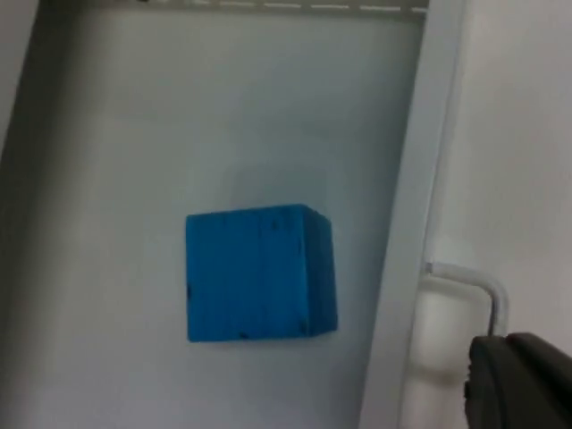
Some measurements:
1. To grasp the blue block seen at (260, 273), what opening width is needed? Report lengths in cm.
6.8 cm.
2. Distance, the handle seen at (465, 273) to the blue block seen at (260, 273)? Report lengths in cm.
9.0 cm.
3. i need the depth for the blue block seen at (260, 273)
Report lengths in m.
0.216 m.
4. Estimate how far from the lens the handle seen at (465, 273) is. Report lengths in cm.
23.8 cm.
